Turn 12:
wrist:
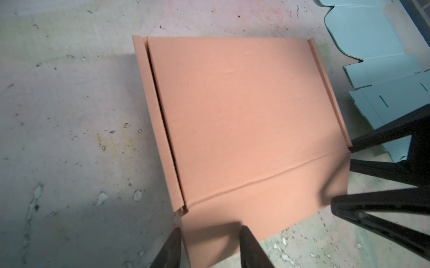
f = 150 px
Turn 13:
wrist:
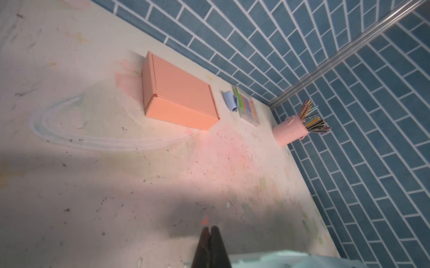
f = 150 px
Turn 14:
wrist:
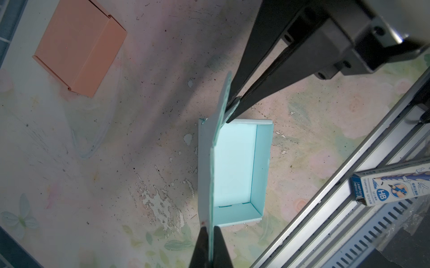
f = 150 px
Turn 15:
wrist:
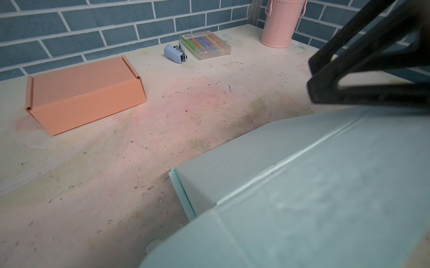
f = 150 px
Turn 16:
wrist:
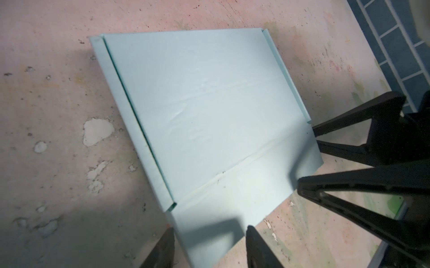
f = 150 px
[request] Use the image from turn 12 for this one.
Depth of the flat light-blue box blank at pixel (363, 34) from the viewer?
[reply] That's 265 mm.
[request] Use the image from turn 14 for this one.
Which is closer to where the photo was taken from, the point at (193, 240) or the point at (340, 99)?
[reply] The point at (340, 99) sits closer.
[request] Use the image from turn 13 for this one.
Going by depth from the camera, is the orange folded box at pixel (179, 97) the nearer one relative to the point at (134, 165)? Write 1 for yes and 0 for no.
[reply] 0
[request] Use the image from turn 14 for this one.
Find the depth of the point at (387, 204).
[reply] Looks like 258 mm.
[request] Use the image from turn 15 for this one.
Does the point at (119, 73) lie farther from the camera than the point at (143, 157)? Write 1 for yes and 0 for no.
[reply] 1
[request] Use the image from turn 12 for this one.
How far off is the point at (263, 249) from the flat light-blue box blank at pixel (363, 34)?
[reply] roughly 372 mm
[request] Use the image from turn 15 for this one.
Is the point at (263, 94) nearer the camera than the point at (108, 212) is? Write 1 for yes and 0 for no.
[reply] 0
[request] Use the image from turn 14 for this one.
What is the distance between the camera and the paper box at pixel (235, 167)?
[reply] I'd say 272 mm.
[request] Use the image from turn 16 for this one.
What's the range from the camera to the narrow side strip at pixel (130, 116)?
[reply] It's 86 mm away.
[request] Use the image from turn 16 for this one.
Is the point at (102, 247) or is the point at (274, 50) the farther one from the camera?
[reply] Farther: the point at (274, 50)
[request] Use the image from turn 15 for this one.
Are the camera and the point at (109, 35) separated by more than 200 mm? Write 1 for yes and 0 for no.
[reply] 1
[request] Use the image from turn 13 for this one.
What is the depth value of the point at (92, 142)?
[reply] Looks like 193 mm.
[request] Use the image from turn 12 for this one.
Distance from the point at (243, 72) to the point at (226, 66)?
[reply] Looks like 14 mm.
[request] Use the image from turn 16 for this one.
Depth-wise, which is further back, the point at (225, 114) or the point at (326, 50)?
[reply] The point at (326, 50), by depth.
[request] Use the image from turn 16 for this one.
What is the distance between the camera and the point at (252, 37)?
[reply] 147 mm or so.
